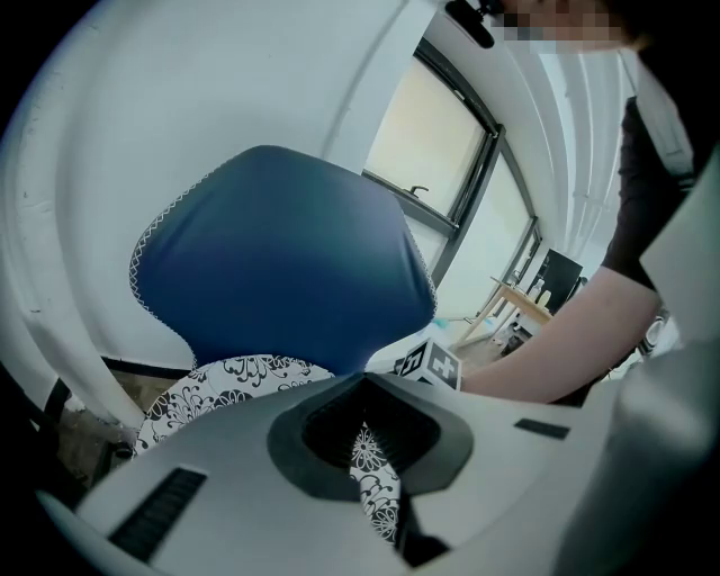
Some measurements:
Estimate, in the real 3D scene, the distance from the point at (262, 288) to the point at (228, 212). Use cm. approximately 11.1 cm
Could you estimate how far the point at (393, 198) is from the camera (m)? approximately 0.289 m
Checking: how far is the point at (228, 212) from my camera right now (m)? approximately 0.171 m
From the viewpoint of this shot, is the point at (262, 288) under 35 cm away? yes
